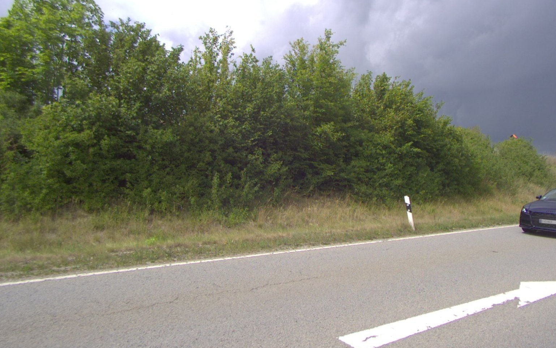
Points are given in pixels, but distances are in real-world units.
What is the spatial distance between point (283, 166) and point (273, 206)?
4.57 feet

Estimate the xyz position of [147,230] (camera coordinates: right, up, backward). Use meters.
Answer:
(-3.35, -1.40, -9.03)

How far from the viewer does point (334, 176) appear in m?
14.6

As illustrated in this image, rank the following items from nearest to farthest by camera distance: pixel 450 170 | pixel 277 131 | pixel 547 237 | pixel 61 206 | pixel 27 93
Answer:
pixel 61 206 → pixel 547 237 → pixel 27 93 → pixel 277 131 → pixel 450 170

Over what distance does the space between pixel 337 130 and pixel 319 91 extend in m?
1.60

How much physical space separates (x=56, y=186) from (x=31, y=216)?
3.62ft

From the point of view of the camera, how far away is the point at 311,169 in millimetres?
14400

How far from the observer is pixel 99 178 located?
9787mm

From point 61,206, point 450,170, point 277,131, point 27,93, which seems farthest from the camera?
point 450,170

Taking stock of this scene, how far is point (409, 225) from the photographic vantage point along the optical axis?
10499mm

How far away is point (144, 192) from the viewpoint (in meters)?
9.77

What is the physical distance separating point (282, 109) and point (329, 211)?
12.9 ft

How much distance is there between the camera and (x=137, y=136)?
10138 millimetres

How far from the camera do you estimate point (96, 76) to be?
35.3 feet

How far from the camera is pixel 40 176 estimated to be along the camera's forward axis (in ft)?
28.7

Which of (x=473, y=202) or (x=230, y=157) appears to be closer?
(x=230, y=157)

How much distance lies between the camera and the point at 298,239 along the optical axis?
26.5ft

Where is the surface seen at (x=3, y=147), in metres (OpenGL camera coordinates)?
(-6.54, 0.62, -8.30)

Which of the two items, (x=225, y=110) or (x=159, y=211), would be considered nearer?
(x=159, y=211)

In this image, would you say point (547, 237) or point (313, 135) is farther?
point (313, 135)

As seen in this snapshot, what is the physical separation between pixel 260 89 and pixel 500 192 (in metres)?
17.9

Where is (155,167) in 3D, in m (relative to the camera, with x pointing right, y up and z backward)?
(-3.67, 0.18, -10.56)

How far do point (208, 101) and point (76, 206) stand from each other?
5.28m
